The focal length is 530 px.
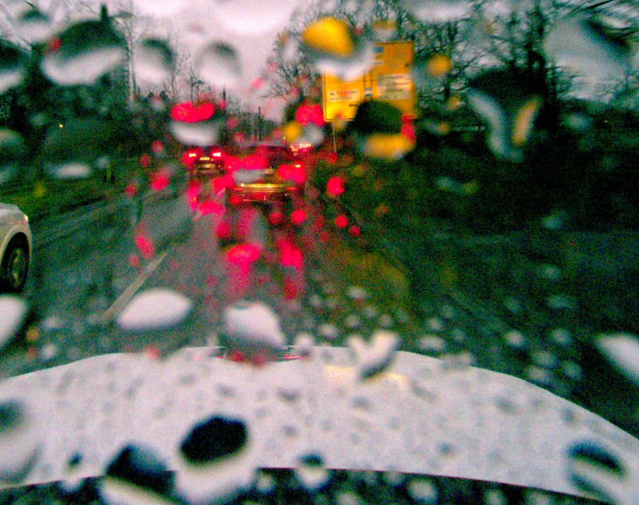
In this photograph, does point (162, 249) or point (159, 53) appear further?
point (159, 53)

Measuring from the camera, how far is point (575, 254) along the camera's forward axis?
725 centimetres

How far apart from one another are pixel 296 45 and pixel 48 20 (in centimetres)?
1003

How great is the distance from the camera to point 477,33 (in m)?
19.3

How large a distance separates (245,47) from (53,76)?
769 inches

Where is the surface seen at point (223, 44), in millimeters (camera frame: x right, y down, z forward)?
(-3723, -7921, 19421)

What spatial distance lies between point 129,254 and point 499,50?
16.8 m

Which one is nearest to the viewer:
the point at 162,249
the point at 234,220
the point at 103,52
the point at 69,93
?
the point at 162,249

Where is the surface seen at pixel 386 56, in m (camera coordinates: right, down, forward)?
(2.54, -7.42, 20.01)

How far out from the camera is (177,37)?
22.7 meters

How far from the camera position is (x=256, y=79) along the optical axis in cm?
1994

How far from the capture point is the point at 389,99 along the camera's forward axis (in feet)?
66.7

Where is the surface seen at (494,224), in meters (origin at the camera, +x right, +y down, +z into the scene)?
(2.93, -0.55, 9.77)

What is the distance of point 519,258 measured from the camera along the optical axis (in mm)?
7228

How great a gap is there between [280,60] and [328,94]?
7.51 ft

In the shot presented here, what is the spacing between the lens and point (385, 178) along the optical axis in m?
18.9

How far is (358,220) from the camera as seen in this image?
35.4ft

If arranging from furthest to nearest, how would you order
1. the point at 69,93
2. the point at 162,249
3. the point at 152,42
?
1. the point at 69,93
2. the point at 152,42
3. the point at 162,249

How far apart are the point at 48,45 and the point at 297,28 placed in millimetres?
9931

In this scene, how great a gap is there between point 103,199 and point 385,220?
28.1 ft

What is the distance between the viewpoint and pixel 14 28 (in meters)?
11.8

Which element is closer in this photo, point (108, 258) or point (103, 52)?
point (108, 258)

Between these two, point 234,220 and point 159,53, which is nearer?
point 234,220
